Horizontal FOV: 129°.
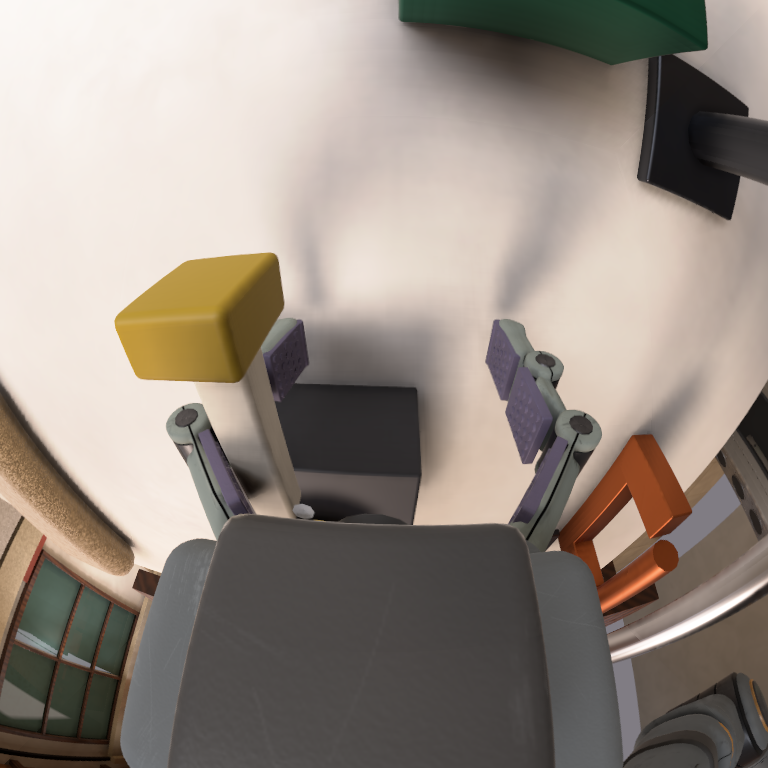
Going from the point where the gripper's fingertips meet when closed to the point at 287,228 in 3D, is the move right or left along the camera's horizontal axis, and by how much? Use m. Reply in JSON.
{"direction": "left", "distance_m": 0.044}

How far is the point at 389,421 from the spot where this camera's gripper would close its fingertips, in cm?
4.2

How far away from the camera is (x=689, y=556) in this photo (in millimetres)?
2548

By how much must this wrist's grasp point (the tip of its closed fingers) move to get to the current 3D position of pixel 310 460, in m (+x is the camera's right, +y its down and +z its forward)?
(-0.034, 0.049, 0.006)

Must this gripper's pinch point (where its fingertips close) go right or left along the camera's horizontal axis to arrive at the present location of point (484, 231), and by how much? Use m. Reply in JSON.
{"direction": "right", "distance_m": 0.041}

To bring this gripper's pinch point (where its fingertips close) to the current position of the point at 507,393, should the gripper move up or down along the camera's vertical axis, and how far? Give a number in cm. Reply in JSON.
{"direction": "down", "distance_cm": 1.9}

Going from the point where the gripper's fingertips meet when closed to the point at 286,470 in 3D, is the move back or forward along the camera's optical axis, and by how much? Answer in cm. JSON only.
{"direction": "back", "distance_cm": 4.8}

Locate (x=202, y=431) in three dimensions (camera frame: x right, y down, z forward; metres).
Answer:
(-0.052, 0.014, 0.088)

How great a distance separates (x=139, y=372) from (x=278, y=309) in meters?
0.031

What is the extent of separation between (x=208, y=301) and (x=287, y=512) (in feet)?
0.238

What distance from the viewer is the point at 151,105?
0.091m

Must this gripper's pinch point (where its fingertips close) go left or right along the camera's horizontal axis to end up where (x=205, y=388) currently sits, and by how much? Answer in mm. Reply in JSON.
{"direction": "left", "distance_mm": 40}

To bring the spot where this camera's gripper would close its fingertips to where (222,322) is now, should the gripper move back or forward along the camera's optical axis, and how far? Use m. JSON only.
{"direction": "back", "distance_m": 0.095}

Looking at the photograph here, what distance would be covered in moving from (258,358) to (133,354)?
0.090 feet

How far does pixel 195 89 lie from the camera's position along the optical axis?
0.294 feet

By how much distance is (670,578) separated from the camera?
2.757 m

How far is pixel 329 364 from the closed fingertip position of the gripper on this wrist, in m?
0.051

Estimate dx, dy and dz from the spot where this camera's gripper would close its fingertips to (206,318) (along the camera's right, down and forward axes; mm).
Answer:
(-27, 5, -95)

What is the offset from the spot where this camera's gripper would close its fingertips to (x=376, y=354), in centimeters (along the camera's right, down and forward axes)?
(-0.6, 0.0, 3.5)

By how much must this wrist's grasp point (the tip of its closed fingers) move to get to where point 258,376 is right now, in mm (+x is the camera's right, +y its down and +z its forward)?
(-29, 13, -69)
